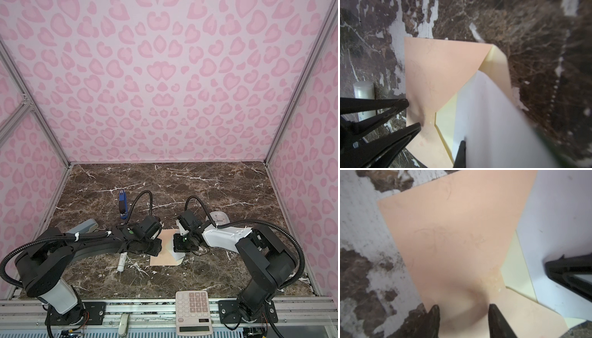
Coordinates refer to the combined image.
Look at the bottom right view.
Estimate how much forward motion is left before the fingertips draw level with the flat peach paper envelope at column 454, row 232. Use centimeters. ~2.3 cm.
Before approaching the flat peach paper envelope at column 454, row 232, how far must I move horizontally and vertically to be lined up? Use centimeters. Left 0.6 cm / up 4.9 cm.
